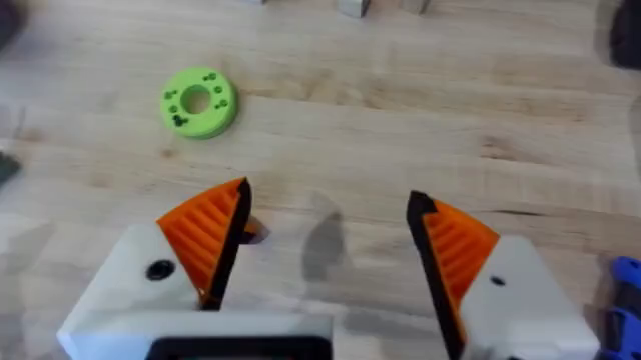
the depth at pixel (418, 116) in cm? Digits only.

42.8

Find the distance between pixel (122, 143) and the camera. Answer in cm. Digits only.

44.7

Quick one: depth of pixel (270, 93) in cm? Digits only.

44.8

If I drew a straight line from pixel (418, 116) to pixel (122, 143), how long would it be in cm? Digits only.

35.7

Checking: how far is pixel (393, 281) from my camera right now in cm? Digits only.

39.1

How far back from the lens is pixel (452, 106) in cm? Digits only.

42.8

